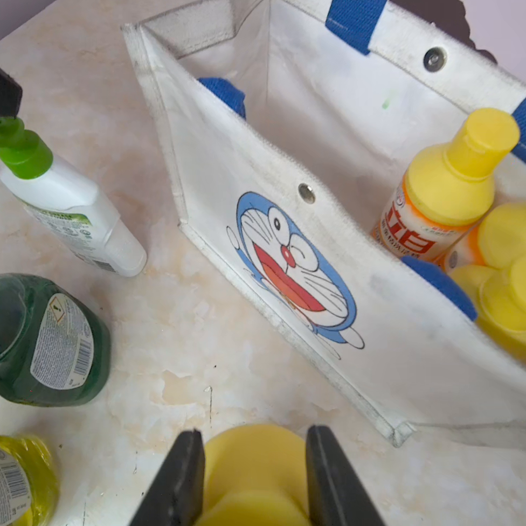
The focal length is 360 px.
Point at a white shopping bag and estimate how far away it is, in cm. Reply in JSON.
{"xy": [361, 85], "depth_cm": 28.7}
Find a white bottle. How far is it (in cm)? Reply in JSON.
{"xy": [70, 204], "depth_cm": 28.7}
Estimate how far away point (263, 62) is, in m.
0.331
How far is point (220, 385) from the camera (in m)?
0.367
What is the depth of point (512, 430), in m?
0.194
